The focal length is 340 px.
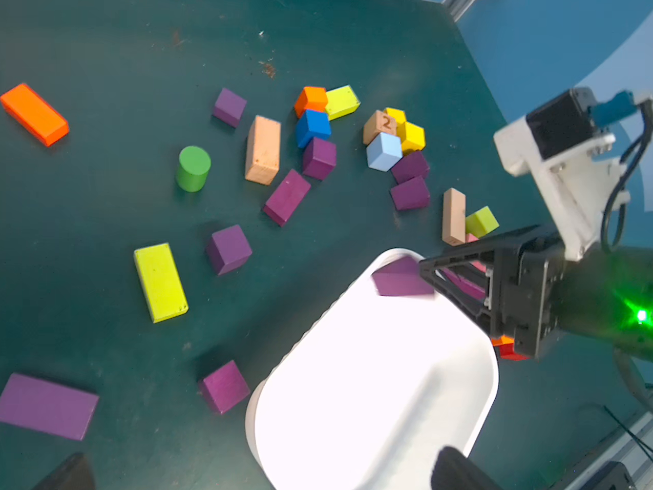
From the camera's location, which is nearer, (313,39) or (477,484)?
(477,484)

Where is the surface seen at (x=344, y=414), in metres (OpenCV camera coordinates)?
(0.015, 0.151, 0.330)

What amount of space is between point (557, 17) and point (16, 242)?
2.631ft

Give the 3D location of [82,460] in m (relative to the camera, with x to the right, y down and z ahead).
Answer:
(-0.062, 0.051, 0.076)

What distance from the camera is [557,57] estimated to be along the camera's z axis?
0.649 m

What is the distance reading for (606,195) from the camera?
0.243m

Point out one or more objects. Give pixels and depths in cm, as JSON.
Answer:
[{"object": "coloured blocks", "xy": [313, 127], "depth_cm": 39.8}]

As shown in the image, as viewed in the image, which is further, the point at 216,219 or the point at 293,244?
the point at 293,244

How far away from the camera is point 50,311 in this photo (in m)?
0.232

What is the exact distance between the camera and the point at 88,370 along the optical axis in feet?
0.766

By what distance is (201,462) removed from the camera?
0.254 m

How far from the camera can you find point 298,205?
0.389 meters

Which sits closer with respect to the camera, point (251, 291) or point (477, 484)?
point (477, 484)

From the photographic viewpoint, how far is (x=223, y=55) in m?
0.407

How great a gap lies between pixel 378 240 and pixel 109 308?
301 millimetres

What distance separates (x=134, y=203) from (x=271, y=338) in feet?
0.573

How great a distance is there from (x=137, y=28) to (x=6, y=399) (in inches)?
14.27

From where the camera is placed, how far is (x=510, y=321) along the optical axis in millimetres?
256
